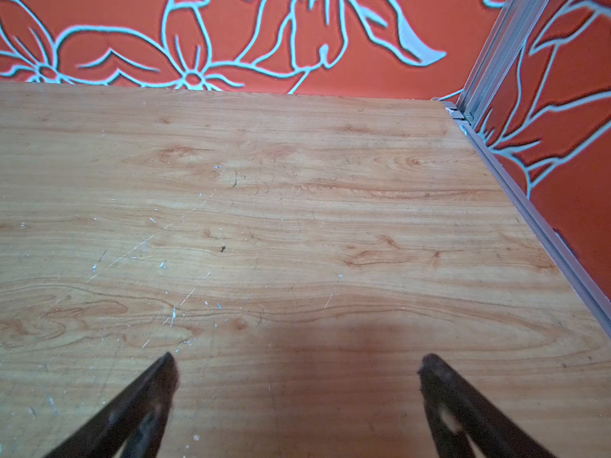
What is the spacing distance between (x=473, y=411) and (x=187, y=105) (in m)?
0.41

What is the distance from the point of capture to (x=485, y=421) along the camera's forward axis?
0.07m

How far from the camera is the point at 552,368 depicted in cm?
17.6

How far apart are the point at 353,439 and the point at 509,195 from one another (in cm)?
28.0

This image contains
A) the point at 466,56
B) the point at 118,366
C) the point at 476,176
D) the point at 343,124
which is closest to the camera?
the point at 118,366

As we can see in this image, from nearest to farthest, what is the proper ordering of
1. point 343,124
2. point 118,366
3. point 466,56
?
point 118,366, point 343,124, point 466,56

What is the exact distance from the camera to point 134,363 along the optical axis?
0.16m

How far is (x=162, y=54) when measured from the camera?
0.38 metres

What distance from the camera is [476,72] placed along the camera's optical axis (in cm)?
40.7

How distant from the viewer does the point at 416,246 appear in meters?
0.23

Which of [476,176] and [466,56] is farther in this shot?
[466,56]

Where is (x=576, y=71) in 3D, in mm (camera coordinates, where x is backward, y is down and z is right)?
(-292, -166, 304)

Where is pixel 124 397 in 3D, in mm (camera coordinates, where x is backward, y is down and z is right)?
(-72, 44, -51)

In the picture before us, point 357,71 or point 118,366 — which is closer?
point 118,366

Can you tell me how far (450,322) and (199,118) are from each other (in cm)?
35.1

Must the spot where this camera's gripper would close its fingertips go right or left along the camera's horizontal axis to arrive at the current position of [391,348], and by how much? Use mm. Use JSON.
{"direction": "right", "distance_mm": 62}

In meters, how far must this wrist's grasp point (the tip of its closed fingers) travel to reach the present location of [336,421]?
0.08

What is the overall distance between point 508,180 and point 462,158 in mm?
97

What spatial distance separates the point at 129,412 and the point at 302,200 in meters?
0.20

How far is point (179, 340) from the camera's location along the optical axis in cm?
16.9

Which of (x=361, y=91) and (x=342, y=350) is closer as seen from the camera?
(x=342, y=350)

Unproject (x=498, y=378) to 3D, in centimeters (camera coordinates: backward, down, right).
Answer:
(-17.0, 8.9, 12.3)

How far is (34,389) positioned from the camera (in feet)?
0.48

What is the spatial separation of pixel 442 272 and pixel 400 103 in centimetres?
28.2

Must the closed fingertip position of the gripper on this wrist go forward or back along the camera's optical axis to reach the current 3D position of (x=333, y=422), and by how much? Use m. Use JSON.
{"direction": "forward", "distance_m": 0.053}

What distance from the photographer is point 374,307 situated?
0.632 feet

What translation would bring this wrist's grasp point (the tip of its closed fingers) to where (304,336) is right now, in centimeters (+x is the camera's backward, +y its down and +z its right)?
(-8.1, 2.0, 0.3)
